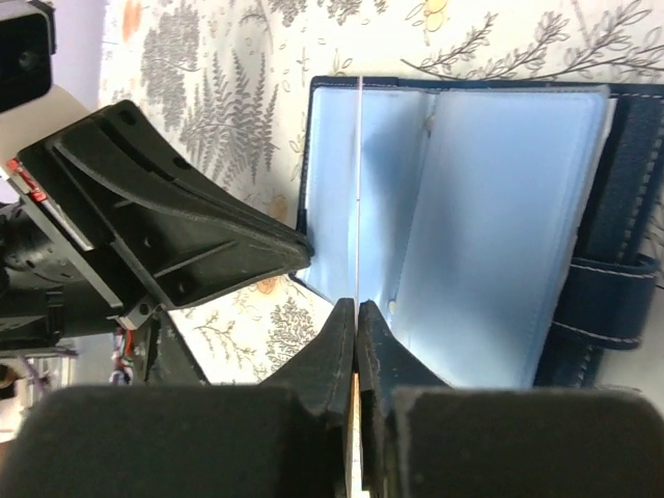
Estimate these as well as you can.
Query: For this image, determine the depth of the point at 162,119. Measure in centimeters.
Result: 41.9
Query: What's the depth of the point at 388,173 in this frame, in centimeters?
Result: 17.6
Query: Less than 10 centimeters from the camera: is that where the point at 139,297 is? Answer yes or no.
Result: No
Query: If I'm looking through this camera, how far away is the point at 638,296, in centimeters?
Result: 10.3
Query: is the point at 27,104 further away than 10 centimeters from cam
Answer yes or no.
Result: Yes
